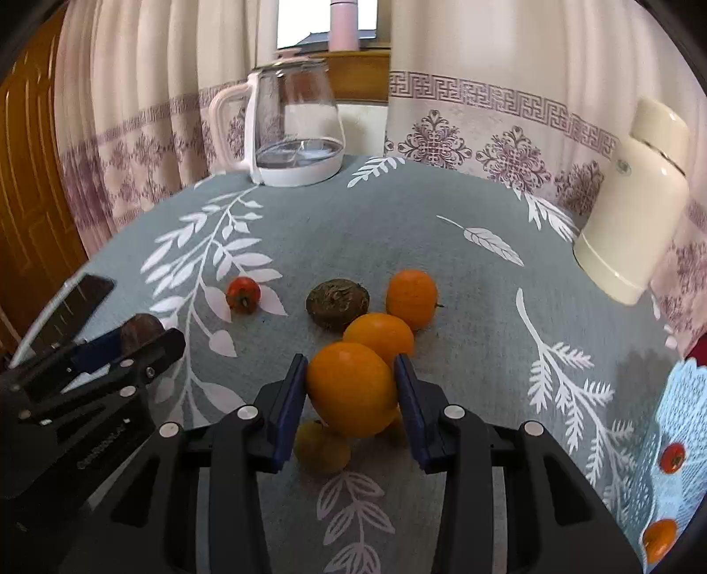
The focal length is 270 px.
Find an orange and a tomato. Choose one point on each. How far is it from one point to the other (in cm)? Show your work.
Orange: pixel (352, 391), depth ≈ 10.0 cm
Tomato: pixel (244, 292), depth ≈ 18.4 cm
Gap in the image plane ≈ 8.5 cm
Depth gap = 18.4 − 10.0 = 8.4 cm
Total distance = √(gap in the image plane² + depth gap²) = √(8.5² + 8.4²) = 12.0 cm
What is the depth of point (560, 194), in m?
0.374
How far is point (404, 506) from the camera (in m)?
0.101
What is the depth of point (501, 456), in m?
0.061
